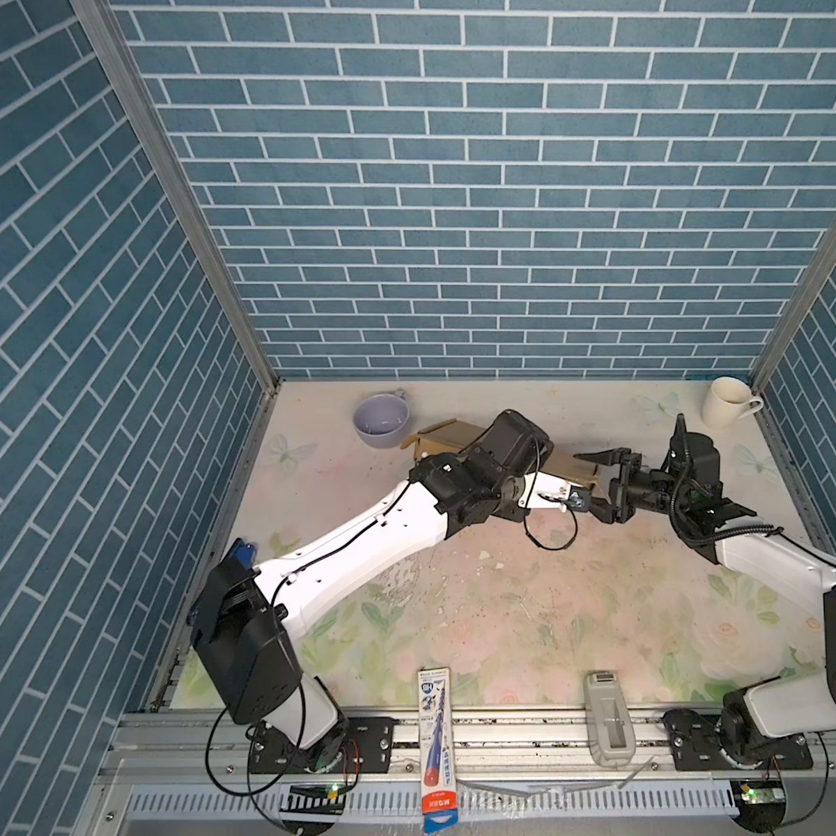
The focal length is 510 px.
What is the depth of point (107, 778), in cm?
72.8
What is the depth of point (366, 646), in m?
0.851
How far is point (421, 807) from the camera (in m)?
0.694
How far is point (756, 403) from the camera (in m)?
1.095
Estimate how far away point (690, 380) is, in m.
1.276
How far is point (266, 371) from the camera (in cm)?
123.0
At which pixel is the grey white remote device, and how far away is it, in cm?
(611, 738), 71.9 cm
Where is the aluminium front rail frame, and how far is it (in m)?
(524, 772), 0.736 m
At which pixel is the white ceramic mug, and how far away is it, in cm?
(727, 400), 109.2 cm
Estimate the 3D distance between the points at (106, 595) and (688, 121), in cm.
115.3
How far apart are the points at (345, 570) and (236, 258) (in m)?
0.818
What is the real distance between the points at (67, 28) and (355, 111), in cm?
37.8
